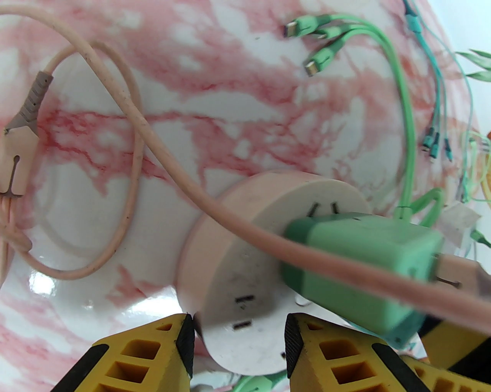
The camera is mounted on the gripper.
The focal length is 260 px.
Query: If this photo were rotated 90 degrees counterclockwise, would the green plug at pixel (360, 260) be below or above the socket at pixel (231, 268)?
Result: Above
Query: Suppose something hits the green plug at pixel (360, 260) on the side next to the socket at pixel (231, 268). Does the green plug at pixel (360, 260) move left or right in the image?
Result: Right
